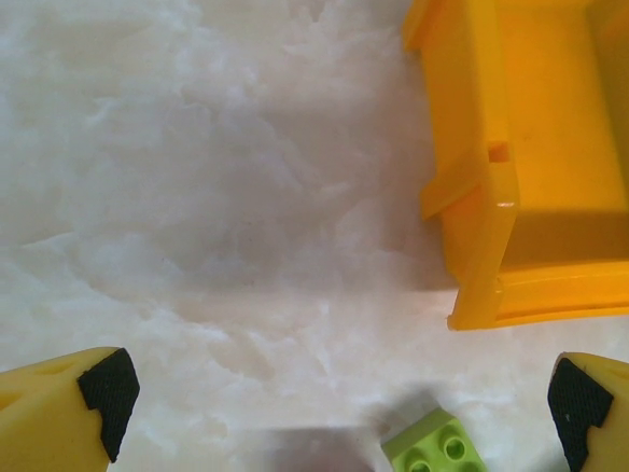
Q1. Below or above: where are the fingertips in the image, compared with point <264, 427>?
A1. Above.

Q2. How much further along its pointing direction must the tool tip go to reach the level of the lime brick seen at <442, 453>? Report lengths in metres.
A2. 0.037 m.

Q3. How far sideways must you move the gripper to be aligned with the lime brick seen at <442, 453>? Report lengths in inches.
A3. Right 1.6 in.

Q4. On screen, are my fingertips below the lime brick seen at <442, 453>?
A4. No.

